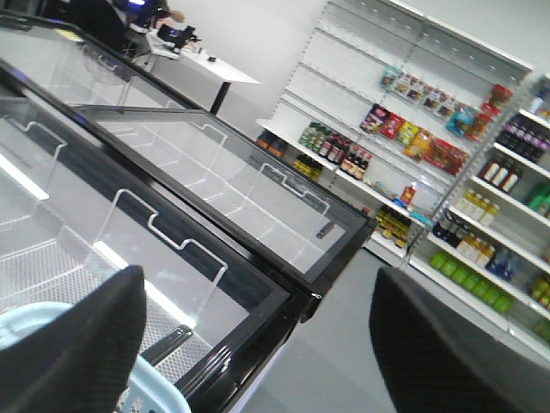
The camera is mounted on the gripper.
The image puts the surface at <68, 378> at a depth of 7 cm.
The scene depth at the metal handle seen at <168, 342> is 74 cm.
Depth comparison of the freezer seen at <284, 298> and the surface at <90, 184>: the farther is the surface at <90, 184>.
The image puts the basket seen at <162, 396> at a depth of 39 cm.
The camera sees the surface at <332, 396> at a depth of 204 cm.
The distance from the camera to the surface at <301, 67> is 437 cm.
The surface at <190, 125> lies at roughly 171 cm from the camera.
